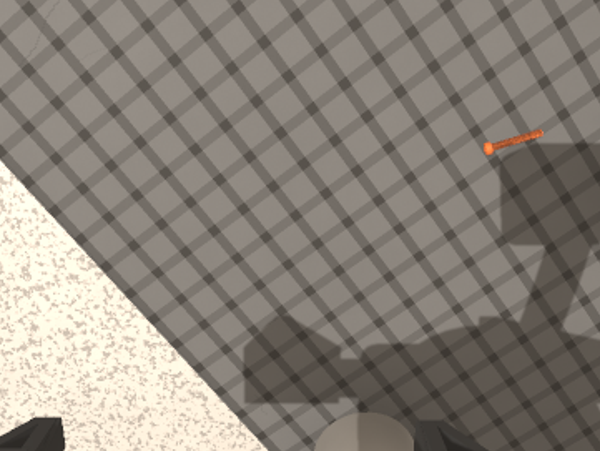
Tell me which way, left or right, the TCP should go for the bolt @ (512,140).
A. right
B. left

A

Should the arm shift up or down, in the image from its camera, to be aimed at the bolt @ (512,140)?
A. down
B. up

B

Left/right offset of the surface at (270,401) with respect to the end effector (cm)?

right 0.2 centimetres

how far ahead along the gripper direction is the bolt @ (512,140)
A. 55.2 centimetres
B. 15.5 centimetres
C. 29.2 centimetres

B

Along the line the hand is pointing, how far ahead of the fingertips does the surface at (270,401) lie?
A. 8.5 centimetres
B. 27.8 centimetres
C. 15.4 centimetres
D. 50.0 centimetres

C

